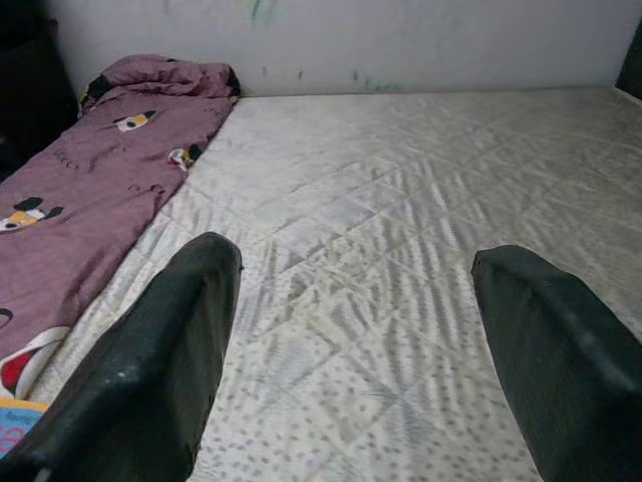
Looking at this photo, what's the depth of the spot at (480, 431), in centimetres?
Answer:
About 46.0 centimetres
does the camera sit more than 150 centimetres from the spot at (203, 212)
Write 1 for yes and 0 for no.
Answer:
0
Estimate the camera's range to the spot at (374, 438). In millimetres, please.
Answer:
About 459 millimetres
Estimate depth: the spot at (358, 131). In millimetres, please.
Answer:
About 1145 millimetres
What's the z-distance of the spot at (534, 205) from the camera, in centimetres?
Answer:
About 82.0 centimetres
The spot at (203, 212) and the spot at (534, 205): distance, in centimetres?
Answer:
About 67.7 centimetres
